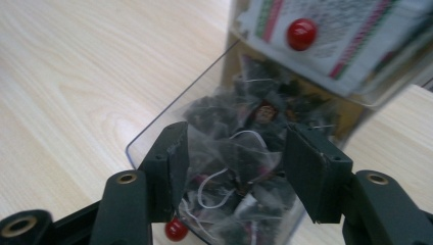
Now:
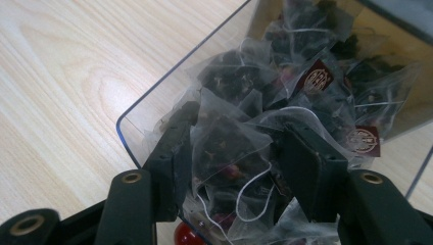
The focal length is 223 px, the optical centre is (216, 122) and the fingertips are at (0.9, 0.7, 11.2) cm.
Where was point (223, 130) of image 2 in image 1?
[198, 152]
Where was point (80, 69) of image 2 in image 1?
[100, 114]
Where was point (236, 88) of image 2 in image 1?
[209, 122]
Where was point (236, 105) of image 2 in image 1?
[209, 134]
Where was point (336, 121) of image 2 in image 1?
[280, 141]
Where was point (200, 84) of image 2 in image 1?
[185, 120]
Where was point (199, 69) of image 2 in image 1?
[183, 110]
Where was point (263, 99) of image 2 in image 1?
[228, 129]
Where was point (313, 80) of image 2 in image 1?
[262, 113]
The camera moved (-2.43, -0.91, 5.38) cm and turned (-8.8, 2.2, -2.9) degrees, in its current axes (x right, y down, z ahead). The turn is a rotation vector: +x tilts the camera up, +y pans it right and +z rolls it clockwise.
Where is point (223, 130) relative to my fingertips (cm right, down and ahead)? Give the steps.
Match in image 1: (198, 152)
Lens distortion: small
Without the rotation = (198, 152) rotated by (8.8, -2.2, 2.9) degrees = (189, 116)
Disparity in x = 189 - 223 = -34 px
Pixels from centre = 189 - 216 = -27 px
Depth = (focal length · move right - pixels from centre · move ahead) / disparity = (223 · (-2.43) - (-27) · 5.38) / (-34) = (-541.89 - (-145.26)) / (-34) = -396.63 / (-34) = 11.7 cm
Right of the camera = (x - centre x) · depth / focal length = (223 - 216) · 11.7 / 223 = 0.4 cm
Down from the camera = (y - centre y) · depth / focal length = (130 - 122) · 11.7 / 223 = 0.4 cm
From the fingertips = (right, down, depth) - fingertips = (0.4, 0.4, 11.7) - (0.9, 0.7, 11.2) = (-0.5, -0.3, 0.5) cm
Between the fingers? maybe
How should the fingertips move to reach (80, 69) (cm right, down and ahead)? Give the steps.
Match in image 1: (100, 114)
Lens distortion: small
Without the rotation = (100, 114) rotated by (8.8, -2.2, 2.9) degrees = (88, 72)
Disparity in x = 88 - 80 = 8 px, too small to triangulate
Estimated depth ≈ 17.8 cm
Right of the camera = (x - centre x) · depth / focal length = (80 - 216) · 17.8 / 223 = -10.9 cm
Down from the camera = (y - centre y) · depth / focal length = (69 - 122) · 17.8 / 223 = -4.2 cm
From the fingertips = (right, down, depth) - fingertips = (-10.9, -4.2, 17.8) - (0.9, 0.7, 11.2) = (-11.8, -4.9, 6.6) cm
Between the fingers? no
